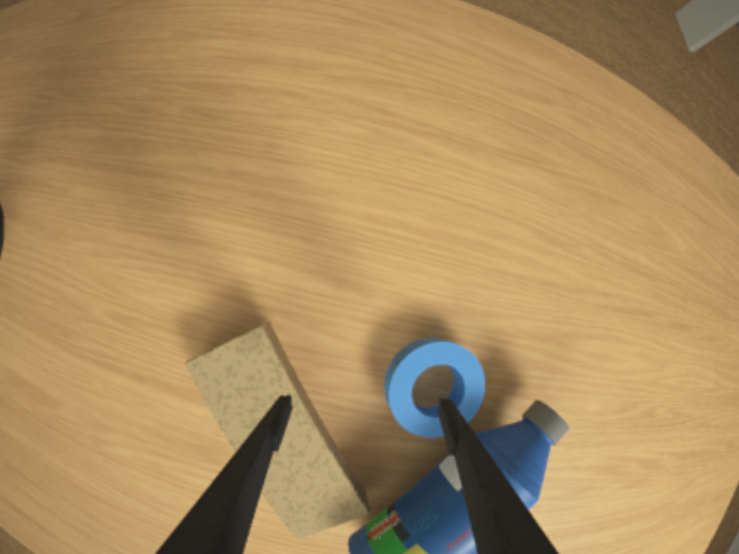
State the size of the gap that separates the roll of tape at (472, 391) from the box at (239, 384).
about 4.0 centimetres
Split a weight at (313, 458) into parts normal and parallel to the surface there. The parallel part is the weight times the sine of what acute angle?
about 0 deg
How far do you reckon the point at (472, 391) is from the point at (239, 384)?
about 13.1 centimetres
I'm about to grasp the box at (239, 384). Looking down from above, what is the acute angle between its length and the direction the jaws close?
about 62 deg
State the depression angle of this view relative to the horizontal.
about 83 deg
